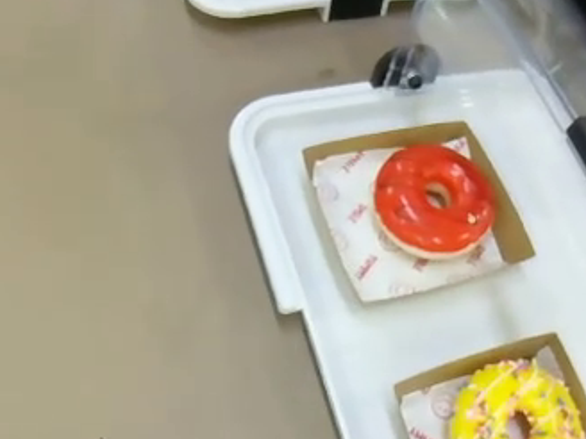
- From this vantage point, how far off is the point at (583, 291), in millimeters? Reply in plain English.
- The point at (583, 291) is at a depth of 471 millimeters.
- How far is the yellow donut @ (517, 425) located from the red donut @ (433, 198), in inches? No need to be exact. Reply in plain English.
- The distance separating the yellow donut @ (517, 425) and the red donut @ (433, 198) is roughly 7 inches.
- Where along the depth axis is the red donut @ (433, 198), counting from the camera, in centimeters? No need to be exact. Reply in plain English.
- The distance from the camera to the red donut @ (433, 198) is 48 centimeters.
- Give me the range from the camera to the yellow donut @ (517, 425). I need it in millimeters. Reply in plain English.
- The depth of the yellow donut @ (517, 425) is 392 millimeters.
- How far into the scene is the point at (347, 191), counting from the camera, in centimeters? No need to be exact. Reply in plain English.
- Seen from the camera, the point at (347, 191) lies at a depth of 49 centimeters.
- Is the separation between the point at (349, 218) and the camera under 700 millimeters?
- Yep.
